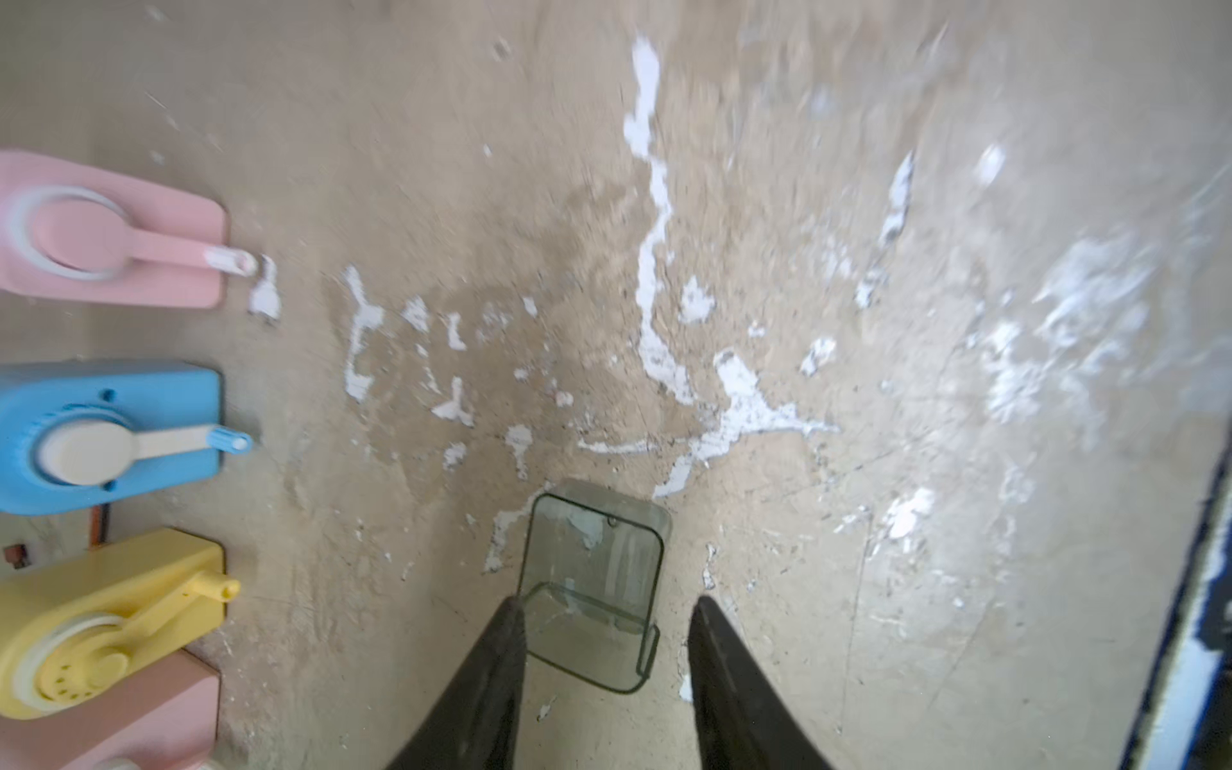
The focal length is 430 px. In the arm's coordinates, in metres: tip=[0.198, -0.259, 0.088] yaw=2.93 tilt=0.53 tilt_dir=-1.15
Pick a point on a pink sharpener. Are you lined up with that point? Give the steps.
Pink sharpener: at (104, 236)
Where the gripper would land: (677, 505)
Gap right in the image ≈ -0.230 m
Gap up in the image ≈ 0.102 m
Image right, in the arm's axes = (cos(yaw), sin(yaw)) = (cos(2.93), sin(2.93)) = (-0.978, 0.210)
Image up, in the arm's axes = (-sin(yaw), cos(yaw)) = (-0.210, -0.978)
Move = gap right × image right + gap up × image up = -0.230 × (-0.978, 0.210) + 0.102 × (-0.210, -0.978) = (0.204, -0.148) m
Target = tip + move = (0.198, -0.259) + (0.204, -0.148) = (0.402, -0.407) m
Length of the move = √(0.204² + (-0.148)²) = 0.252 m
Lined up (within 0.02 m)? 0.252 ≥ 0.02, so no
